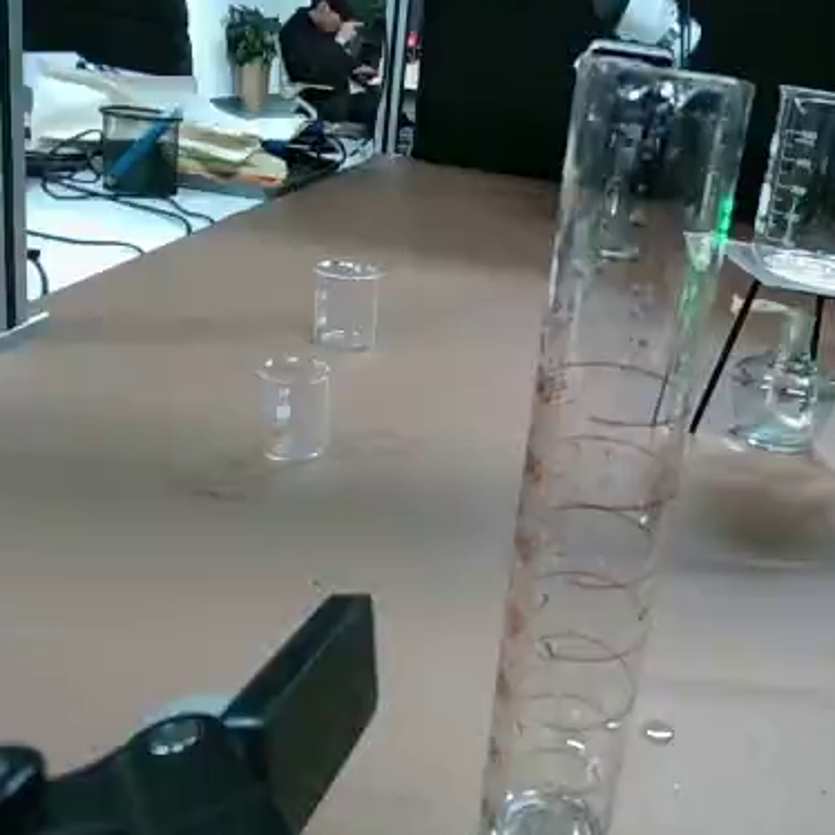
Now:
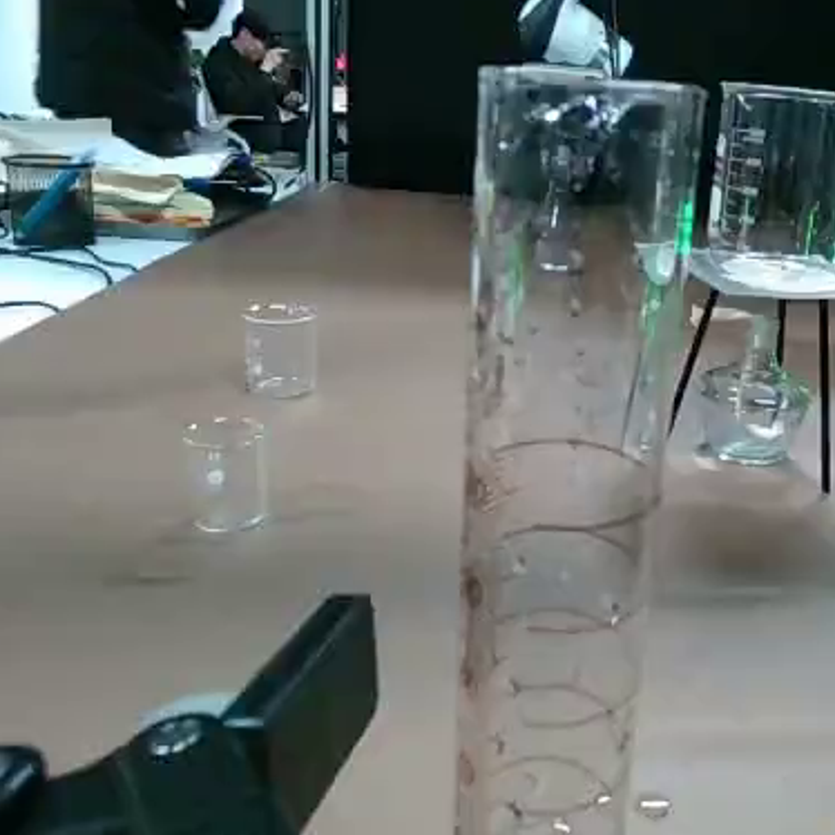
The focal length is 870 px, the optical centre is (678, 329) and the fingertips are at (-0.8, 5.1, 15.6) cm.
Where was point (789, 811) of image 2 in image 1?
[782, 754]
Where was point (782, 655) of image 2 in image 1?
[790, 622]
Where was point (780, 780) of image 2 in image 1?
[779, 728]
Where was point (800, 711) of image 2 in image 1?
[802, 671]
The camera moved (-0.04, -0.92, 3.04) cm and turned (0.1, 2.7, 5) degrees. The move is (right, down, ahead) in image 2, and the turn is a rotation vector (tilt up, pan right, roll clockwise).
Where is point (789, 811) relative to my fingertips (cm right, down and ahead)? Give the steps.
Same point in image 1: (782, 754)
Lens distortion: small
Corrected for the turn = (782, 754) rotated by (-0.1, -2.7, -5) degrees = (777, 745)
Parallax in y = 745 - 811 = -66 px
Pixels from centre = 745 - 329 = 416 px
Depth = (focal length * move down - pixels from centre * move ahead) / parallax = (870 * (-0.92) - 416 * 3.04) / (-66) = (-800.4 - 1264.64) / (-66) = -2065.04 / (-66) = 31.3 cm
Right of the camera ~ 4.0 cm
Down from the camera ~ 17.6 cm
Offset = (right, down, depth) - fingertips = (4.0, 17.6, 31.3) - (-0.8, 5.1, 15.6) = (4.8, 12.5, 15.7) cm
Between the fingers? no
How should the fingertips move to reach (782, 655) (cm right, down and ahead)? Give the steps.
Same point in image 1: (790, 622)
Lens distortion: small
Corrected for the turn = (790, 622) rotated by (-0.1, -2.7, -5) degrees = (774, 613)
Parallax in y = 613 - 655 = -42 px
Pixels from centre = 613 - 329 = 284 px
Depth = (focal length * move down - pixels from centre * move ahead) / parallax = (870 * (-0.92) - 284 * 3.04) / (-42) = (-800.4 - 863.36) / (-42) = -1663.76 / (-42) = 39.6 cm
Right of the camera = (x - centre x) * depth / focal length = (782 - 678) * 39.6 / 870 = 4.7 cm
Down from the camera = (y - centre y) * depth / focal length = (655 - 329) * 39.6 / 870 = 14.8 cm
Offset = (right, down, depth) - fingertips = (4.7, 14.8, 39.6) - (-0.8, 5.1, 15.6) = (5.5, 9.7, 24.0) cm
Between the fingers? no
